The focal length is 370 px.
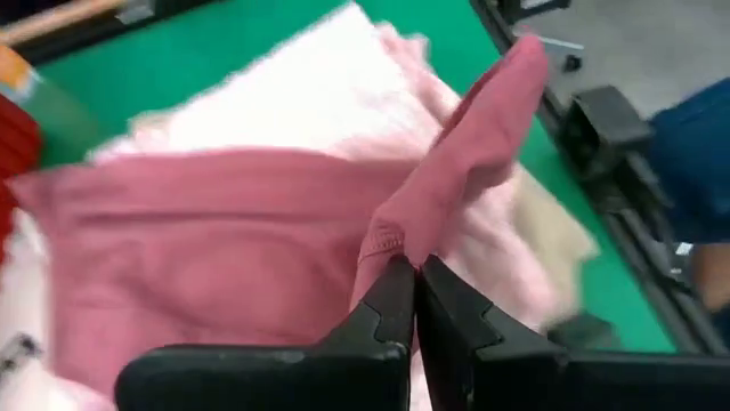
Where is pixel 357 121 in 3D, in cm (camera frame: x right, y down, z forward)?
(-0.5, -4.4, 18.8)

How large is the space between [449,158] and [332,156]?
0.280ft

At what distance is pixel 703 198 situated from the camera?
1.515 feet

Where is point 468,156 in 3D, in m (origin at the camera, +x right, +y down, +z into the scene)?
(0.029, -0.015, 0.108)

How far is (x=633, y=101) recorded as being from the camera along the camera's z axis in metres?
1.216

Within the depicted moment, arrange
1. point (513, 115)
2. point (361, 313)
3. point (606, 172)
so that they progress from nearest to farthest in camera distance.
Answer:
point (361, 313) → point (513, 115) → point (606, 172)

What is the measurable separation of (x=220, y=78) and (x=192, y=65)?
0.192ft

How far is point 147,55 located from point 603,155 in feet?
1.778

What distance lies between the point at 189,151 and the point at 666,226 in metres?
0.282

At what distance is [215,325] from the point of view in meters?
0.150

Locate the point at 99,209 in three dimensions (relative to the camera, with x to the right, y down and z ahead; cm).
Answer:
(-14.6, 0.0, 19.9)

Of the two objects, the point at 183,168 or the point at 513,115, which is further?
the point at 183,168

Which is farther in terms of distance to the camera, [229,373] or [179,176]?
[179,176]

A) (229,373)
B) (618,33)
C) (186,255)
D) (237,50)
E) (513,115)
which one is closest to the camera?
(229,373)

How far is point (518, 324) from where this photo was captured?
0.214ft

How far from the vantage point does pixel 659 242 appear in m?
0.221

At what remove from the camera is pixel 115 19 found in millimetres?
534

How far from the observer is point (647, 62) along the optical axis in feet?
4.201

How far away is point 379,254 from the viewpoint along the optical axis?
4.25 inches

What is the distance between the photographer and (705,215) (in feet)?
1.581

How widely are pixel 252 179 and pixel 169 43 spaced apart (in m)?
0.424

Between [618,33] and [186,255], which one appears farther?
[618,33]

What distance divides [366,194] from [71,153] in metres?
0.423
